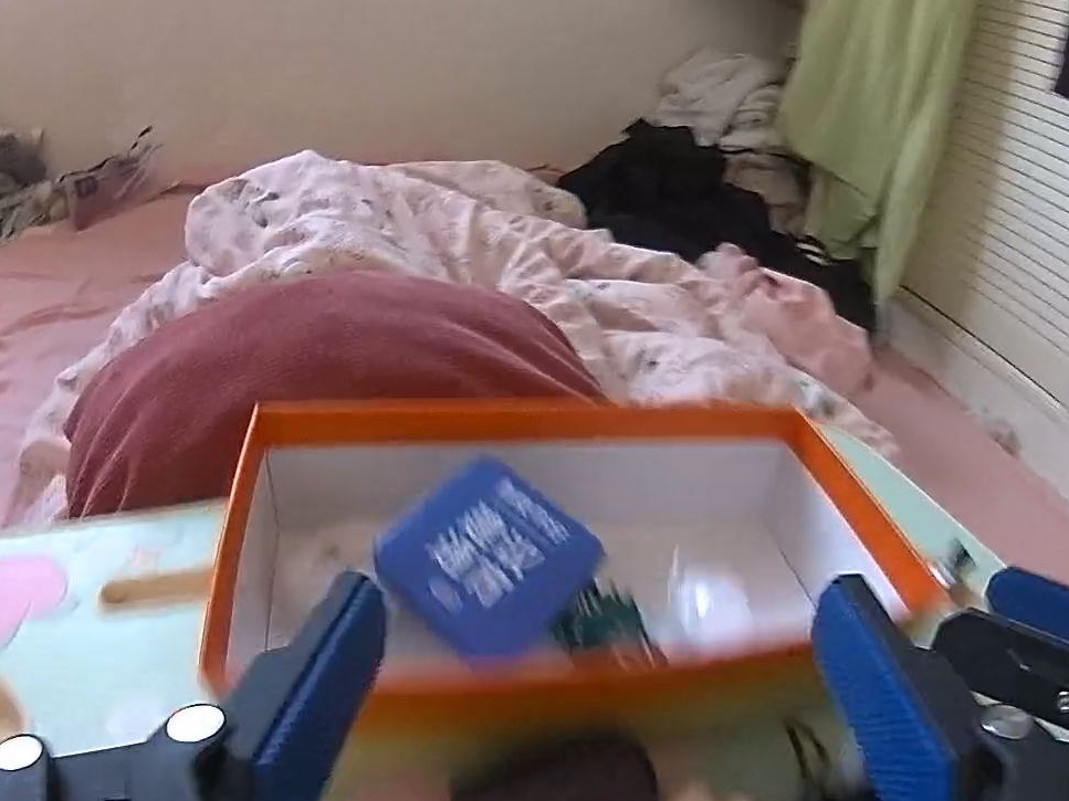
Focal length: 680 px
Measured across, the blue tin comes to 7 cm.
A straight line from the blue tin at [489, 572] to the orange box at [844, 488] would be 15 cm long.
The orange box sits 28 cm from the camera.
